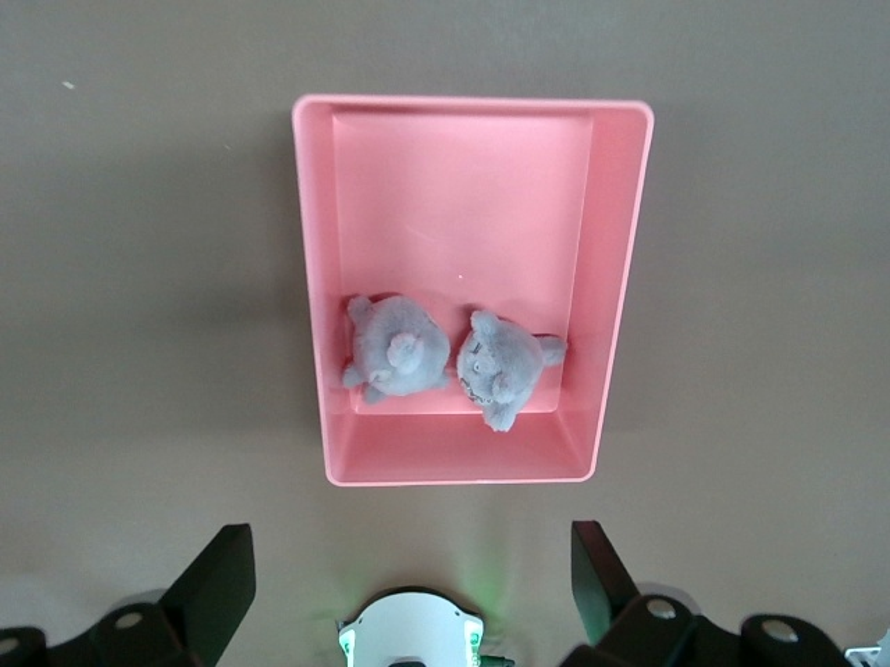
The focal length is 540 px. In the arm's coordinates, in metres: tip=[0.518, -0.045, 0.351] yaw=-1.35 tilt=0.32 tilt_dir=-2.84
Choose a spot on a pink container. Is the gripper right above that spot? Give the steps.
Pink container: at (459, 204)
Going straight down, the gripper lands at: (421, 237)
Error right in the picture ≈ 0.035 m
Error up in the picture ≈ 0.028 m
Picture right, in the arm's axes = (cos(yaw), sin(yaw)) = (cos(-1.35), sin(-1.35)) = (0.219, -0.976)
Picture up, in the arm's axes = (-sin(yaw), cos(yaw)) = (0.976, 0.219)
Move = error right · picture right + error up · picture up = 0.035 · (0.219, -0.976) + 0.028 · (0.976, 0.219) = (0.035, -0.028) m
Goal = tip + move = (0.518, -0.045) + (0.035, -0.028) = (0.553, -0.073) m
Length of the move = √(0.035² + (-0.028)²) = 0.045 m
Lined up (within 0.02 m)? 0.045 ≥ 0.02, so no
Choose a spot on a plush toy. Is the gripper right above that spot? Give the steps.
Plush toy: at (502, 360)
Going straight down, the gripper lands at: (421, 237)
Error right in the picture ≈ 0.068 m
Error up in the picture ≈ -0.093 m
Picture right, in the arm's axes = (cos(yaw), sin(yaw)) = (cos(-1.35), sin(-1.35)) = (0.219, -0.976)
Picture up, in the arm's axes = (-sin(yaw), cos(yaw)) = (0.976, 0.219)
Move = error right · picture right + error up · picture up = 0.068 · (0.219, -0.976) + (-0.093) · (0.976, 0.219) = (-0.076, -0.087) m
Goal = tip + move = (0.518, -0.045) + (-0.076, -0.087) = (0.442, -0.132) m
Length of the move = √((-0.076)² + (-0.087)²) = 0.116 m
Lined up (within 0.02 m)? 0.116 ≥ 0.02, so no
